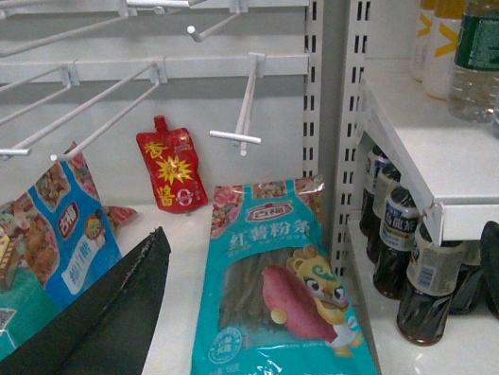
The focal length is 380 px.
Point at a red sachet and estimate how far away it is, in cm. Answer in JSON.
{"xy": [167, 150], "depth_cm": 64.7}
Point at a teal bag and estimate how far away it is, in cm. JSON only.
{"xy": [276, 320], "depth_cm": 43.5}
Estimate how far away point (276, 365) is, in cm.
39.6
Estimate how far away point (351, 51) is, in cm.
60.0
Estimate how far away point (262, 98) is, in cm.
62.8
